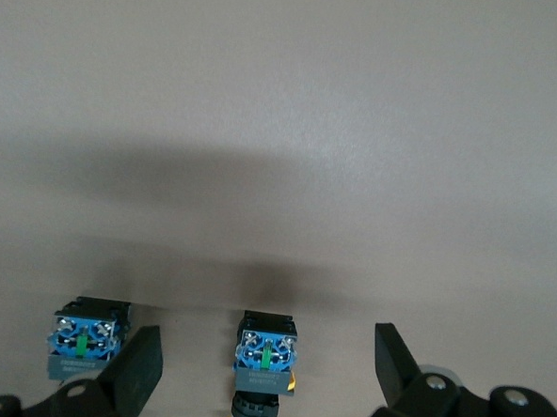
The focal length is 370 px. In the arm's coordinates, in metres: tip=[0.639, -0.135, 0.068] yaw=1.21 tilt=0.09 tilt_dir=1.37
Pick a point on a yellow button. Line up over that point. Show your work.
Yellow button: pixel (263, 361)
Going straight down, the gripper lands at: (264, 277)
Gap right in the picture ≈ -0.001 m
Gap up in the picture ≈ -0.042 m
Picture right, in the arm's axes = (cos(yaw), sin(yaw)) = (cos(1.21), sin(1.21)) = (0.353, 0.936)
Picture up, in the arm's axes = (-sin(yaw), cos(yaw)) = (-0.936, 0.353)
Move = gap right * picture right + gap up * picture up = -0.001 * (0.353, 0.936) + (-0.042) * (-0.936, 0.353) = (0.039, -0.016) m
Goal = tip + move = (0.639, -0.135) + (0.039, -0.016) = (0.678, -0.151) m
Length of the move = sqrt(0.039^2 + (-0.016)^2) = 0.042 m
Lined up already (within 0.02 m)? 0.042 >= 0.02, so no
